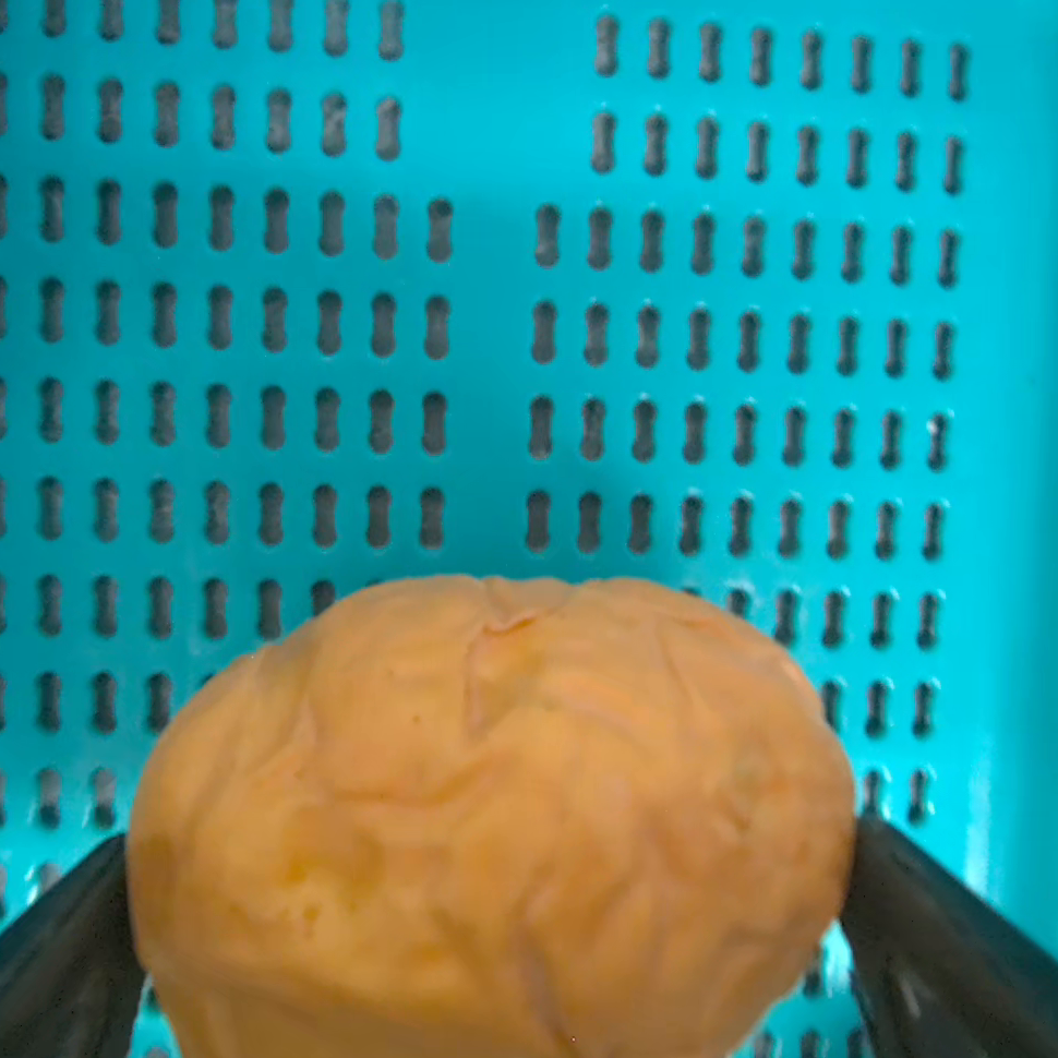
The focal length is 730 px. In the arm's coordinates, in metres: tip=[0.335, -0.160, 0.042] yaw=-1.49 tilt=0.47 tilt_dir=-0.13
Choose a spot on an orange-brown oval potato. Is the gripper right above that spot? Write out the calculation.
Orange-brown oval potato: at (495, 828)
Going straight down, the gripper lands at: (487, 873)
Gap right in the image ≈ -0.001 m
Gap up in the image ≈ 0.014 m
Image right, in the arm's axes = (cos(yaw), sin(yaw)) = (cos(-1.49), sin(-1.49)) = (0.081, -0.997)
Image up, in the arm's axes = (-sin(yaw), cos(yaw)) = (0.997, 0.081)
Move = gap right × image right + gap up × image up = -0.001 × (0.081, -0.997) + 0.014 × (0.997, 0.081) = (0.014, 0.002) m
Goal = tip + move = (0.335, -0.160) + (0.014, 0.002) = (0.349, -0.158) m
Length of the move = √(0.014² + 0.002²) = 0.014 m
Lined up (within 0.02 m)? 0.014 < 0.02, so yes
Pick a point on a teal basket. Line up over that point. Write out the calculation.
Teal basket: at (124, 224)
Going straight down, the gripper lands at: (487, 873)
Gap right in the image ≈ -0.054 m
Gap up in the image ≈ 0.086 m
Image right, in the arm's axes = (cos(yaw), sin(yaw)) = (cos(-1.49), sin(-1.49)) = (0.081, -0.997)
Image up, in the arm's axes = (-sin(yaw), cos(yaw)) = (0.997, 0.081)
Move = gap right × image right + gap up × image up = -0.054 × (0.081, -0.997) + 0.086 × (0.997, 0.081) = (0.081, 0.061) m
Goal = tip + move = (0.335, -0.160) + (0.081, 0.061) = (0.416, -0.099) m
Length of the move = √(0.081² + 0.061²) = 0.101 m
Lined up already (within 0.02 m)? 0.101 ≥ 0.02, so no
